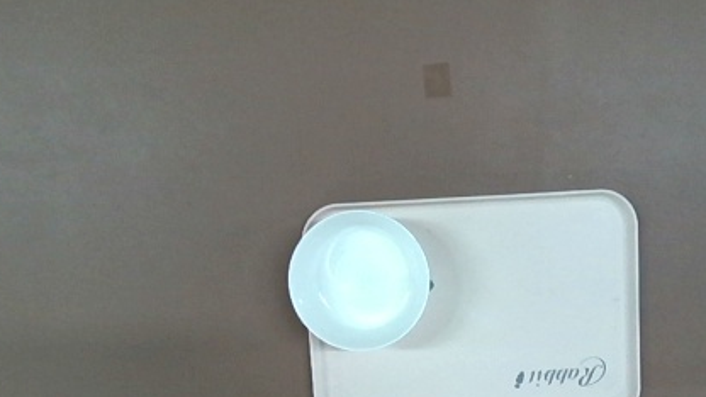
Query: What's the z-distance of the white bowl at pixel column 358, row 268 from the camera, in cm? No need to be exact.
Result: I'd estimate 59 cm.
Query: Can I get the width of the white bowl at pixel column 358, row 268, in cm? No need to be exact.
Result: Probably around 12 cm.
